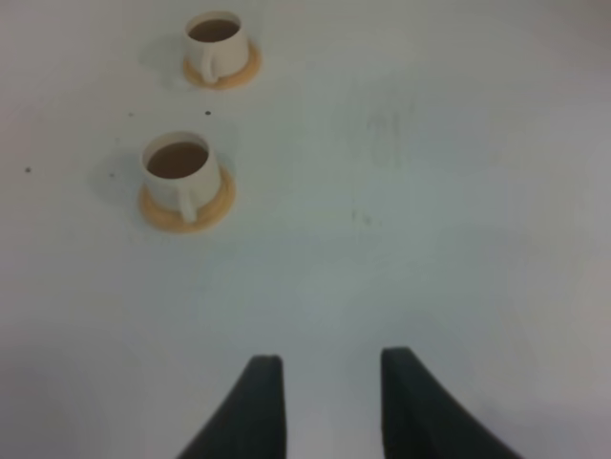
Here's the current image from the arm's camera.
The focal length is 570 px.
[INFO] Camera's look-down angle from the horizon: 52°
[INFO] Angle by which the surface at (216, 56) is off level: 85°
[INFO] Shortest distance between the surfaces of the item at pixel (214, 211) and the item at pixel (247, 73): 4.7 inches
